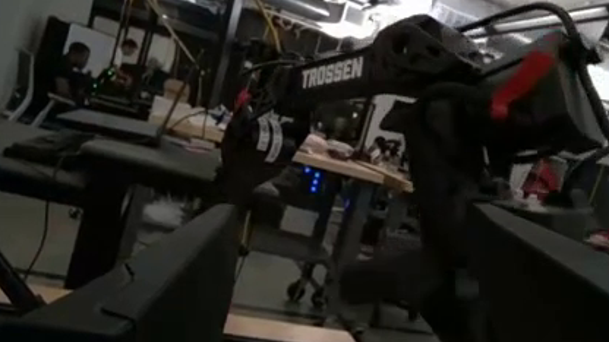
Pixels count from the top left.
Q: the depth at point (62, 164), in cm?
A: It's 107.5 centimetres away.
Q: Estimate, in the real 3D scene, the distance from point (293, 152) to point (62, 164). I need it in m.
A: About 0.734 metres apart.
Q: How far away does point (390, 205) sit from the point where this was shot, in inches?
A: About 108.9 inches from the camera.
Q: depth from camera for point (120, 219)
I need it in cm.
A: Around 105.8 centimetres.
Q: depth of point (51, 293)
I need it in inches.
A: Somewhere near 31.2 inches.
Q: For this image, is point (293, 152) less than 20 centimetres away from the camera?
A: Nope.
